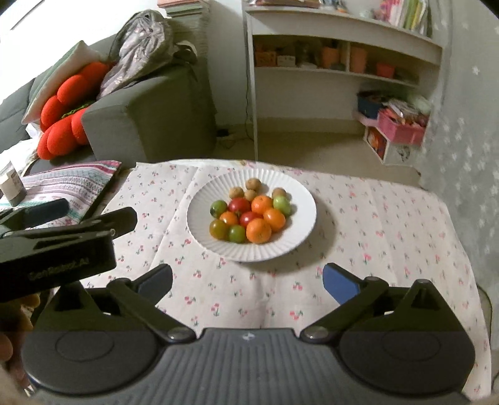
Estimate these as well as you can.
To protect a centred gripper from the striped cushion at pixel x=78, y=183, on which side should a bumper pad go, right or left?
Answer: left
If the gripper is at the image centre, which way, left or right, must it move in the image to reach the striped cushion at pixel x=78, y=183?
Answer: left
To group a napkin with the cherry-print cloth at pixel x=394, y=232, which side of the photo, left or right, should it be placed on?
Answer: right
